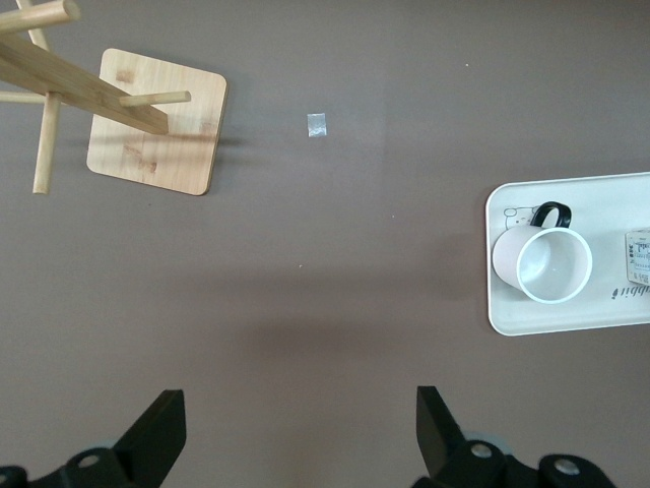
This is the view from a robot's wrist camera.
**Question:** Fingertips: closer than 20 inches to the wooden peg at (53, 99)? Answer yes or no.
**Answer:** yes

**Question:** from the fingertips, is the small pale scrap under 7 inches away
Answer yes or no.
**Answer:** no

